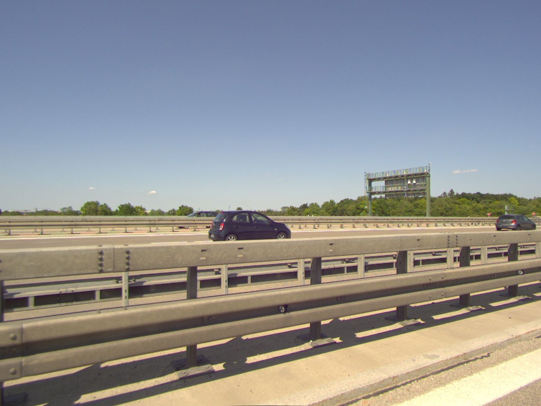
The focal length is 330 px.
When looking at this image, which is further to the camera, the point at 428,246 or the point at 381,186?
the point at 381,186

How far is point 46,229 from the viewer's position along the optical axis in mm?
18220

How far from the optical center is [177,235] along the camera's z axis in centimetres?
1287

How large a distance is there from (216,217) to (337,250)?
39.1ft

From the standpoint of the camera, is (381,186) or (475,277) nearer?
(475,277)

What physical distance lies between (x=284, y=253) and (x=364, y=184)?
7455 cm

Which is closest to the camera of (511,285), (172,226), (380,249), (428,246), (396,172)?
(380,249)

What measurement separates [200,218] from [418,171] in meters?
59.1

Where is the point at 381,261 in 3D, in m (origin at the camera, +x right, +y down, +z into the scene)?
(2.24, 1.13, 6.68)

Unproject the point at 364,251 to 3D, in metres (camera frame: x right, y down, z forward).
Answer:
(1.01, 0.50, 3.57)

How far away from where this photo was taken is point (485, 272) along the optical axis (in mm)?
4443

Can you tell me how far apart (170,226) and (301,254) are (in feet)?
33.9

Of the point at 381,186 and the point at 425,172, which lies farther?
the point at 381,186

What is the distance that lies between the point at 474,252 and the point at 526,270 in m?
3.76

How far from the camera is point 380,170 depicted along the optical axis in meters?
71.8

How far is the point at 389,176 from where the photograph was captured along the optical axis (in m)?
69.6

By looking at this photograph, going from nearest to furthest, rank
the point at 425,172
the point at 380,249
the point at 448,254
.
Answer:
the point at 380,249 → the point at 448,254 → the point at 425,172

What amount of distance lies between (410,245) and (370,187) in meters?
74.1

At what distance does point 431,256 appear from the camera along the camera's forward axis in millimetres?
7455

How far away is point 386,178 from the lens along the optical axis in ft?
235

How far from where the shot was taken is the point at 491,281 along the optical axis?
4.35m

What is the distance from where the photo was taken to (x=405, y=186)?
6608cm

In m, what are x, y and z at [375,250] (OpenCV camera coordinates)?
(1.17, 0.50, 3.68)
